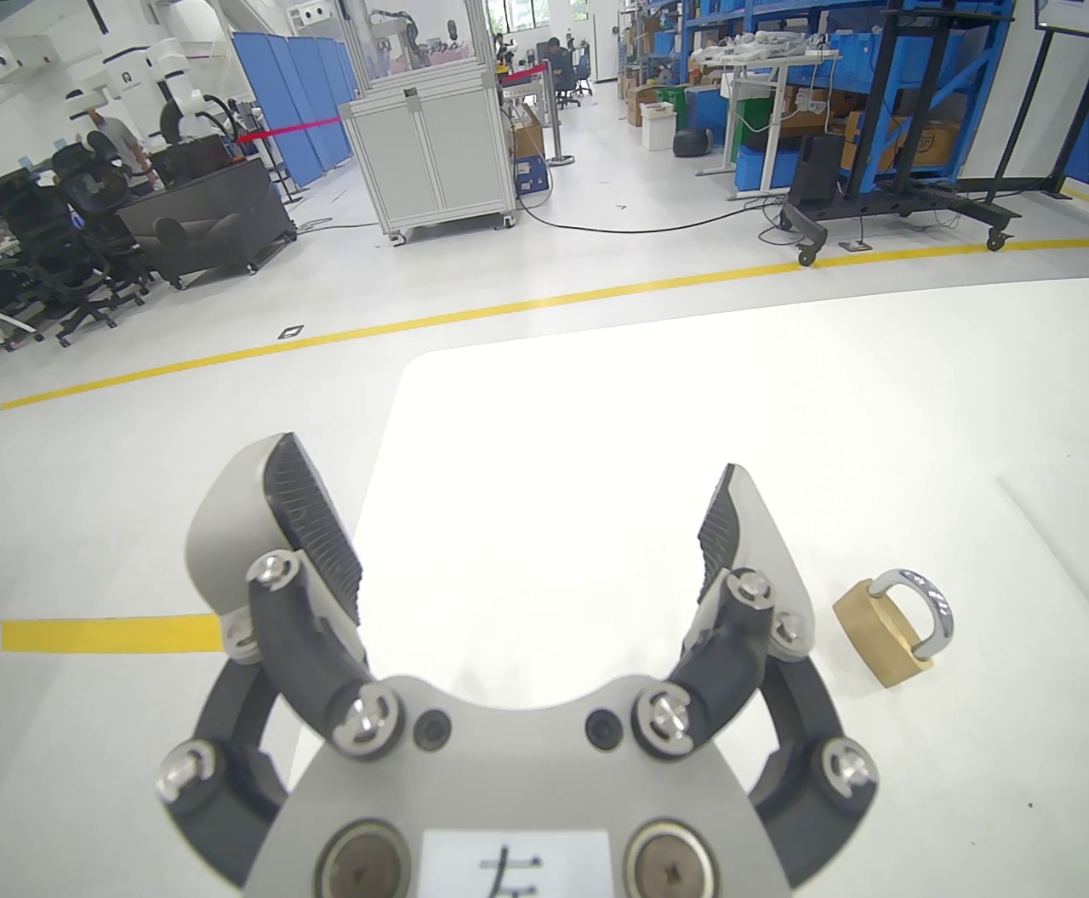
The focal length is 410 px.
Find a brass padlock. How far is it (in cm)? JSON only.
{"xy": [884, 626], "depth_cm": 19.1}
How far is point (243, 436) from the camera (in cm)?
174.1
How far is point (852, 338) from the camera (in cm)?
37.8
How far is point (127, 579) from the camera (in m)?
1.273
